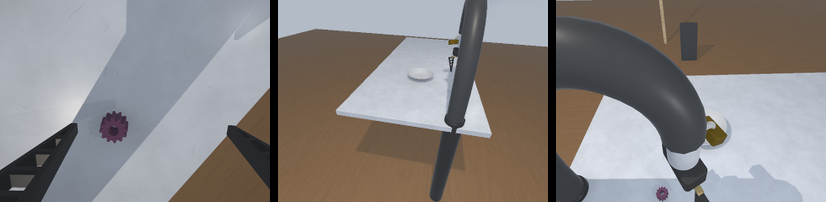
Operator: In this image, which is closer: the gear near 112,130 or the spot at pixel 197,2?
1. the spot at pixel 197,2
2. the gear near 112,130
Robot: 1
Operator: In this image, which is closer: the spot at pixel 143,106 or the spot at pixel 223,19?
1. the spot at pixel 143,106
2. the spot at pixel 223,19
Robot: 2
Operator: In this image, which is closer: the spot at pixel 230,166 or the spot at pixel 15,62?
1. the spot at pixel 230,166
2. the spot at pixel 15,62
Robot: 2
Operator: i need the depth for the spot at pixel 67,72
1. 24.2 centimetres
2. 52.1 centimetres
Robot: 1
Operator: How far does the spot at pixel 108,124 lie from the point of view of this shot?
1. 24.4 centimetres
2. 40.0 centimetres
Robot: 1
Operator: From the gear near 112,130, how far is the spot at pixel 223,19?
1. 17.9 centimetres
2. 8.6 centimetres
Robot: 1
